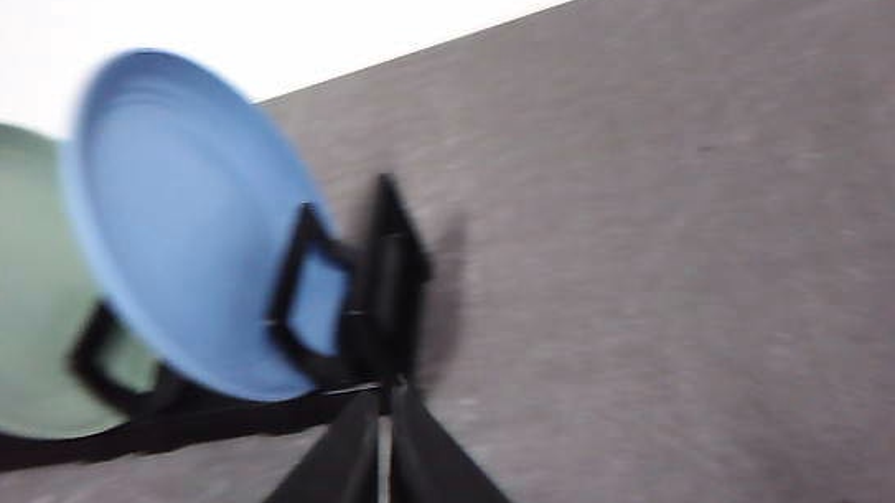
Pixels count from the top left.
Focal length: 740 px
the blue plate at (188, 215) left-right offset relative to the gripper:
0.11 meters left
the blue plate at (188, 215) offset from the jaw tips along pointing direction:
0.28 meters
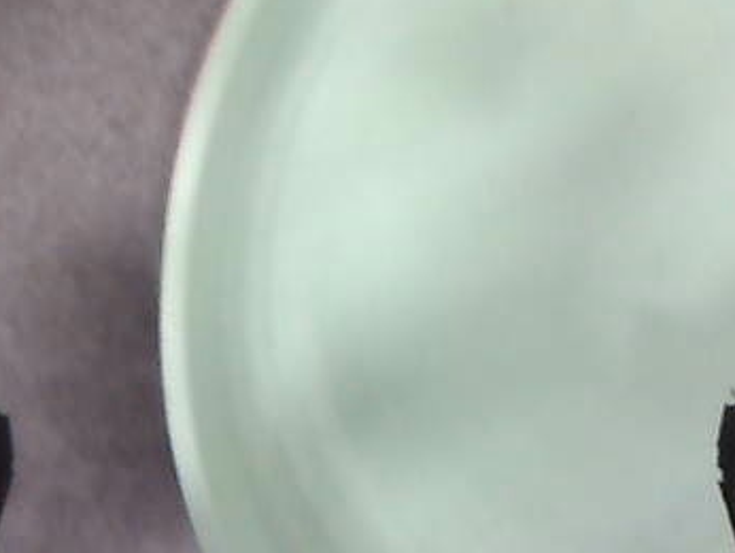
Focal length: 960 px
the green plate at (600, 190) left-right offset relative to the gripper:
0.05 meters right
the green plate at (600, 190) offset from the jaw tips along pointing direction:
0.08 meters
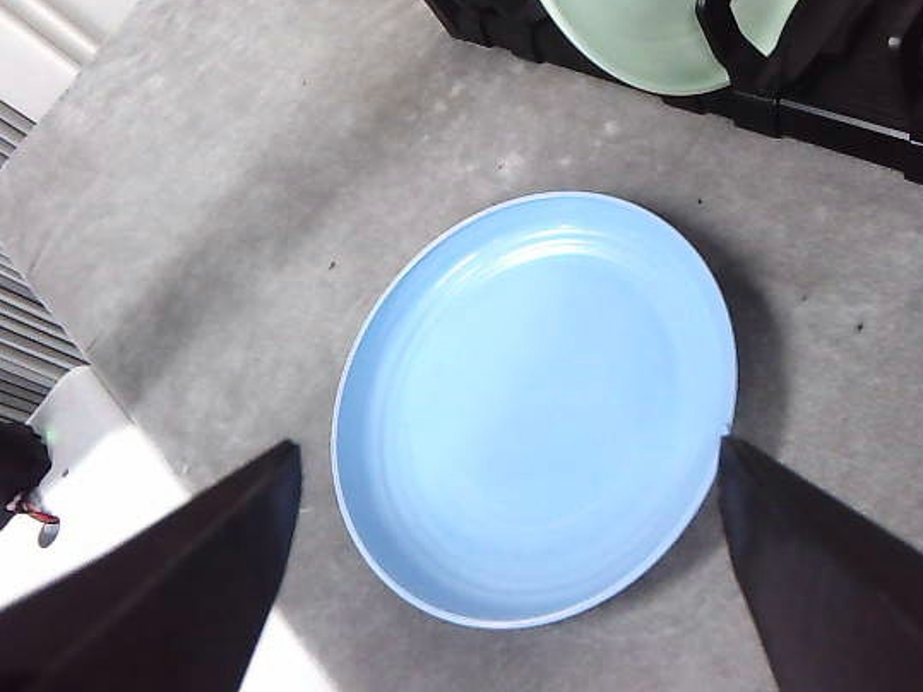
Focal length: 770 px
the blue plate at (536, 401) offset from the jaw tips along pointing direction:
0.21 meters
